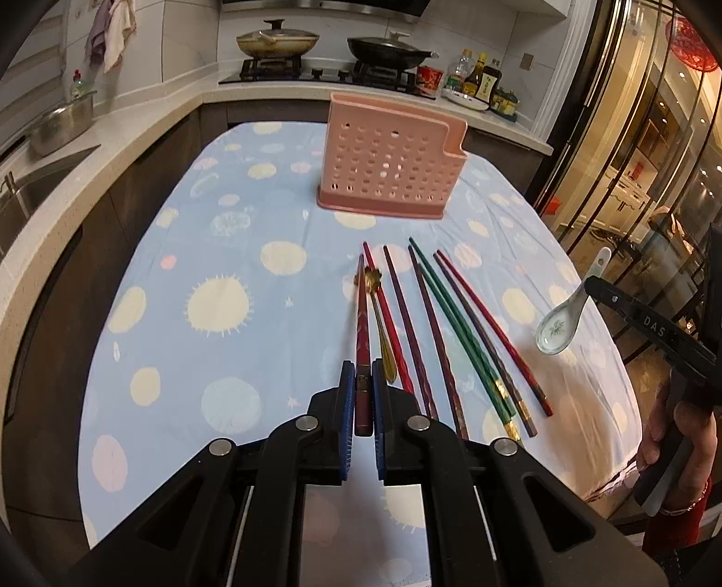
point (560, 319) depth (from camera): 24.0 centimeters
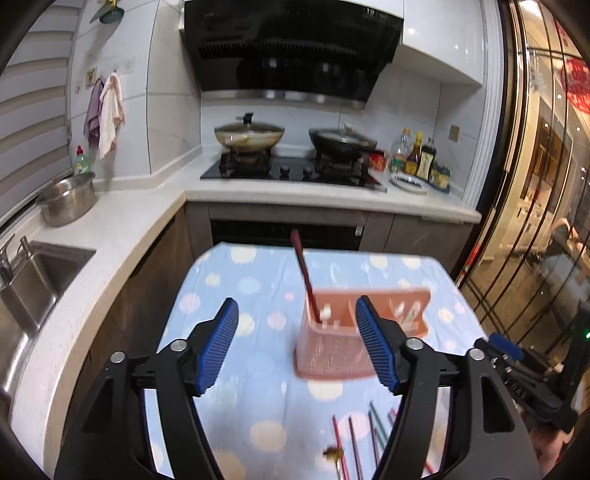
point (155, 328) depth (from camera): 53.0 centimeters
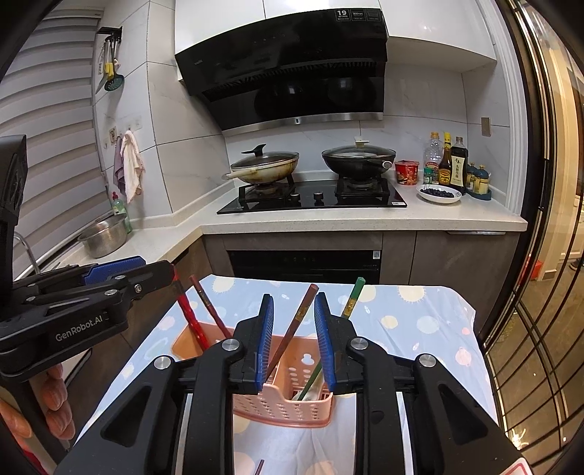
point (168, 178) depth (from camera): 82.3 centimeters
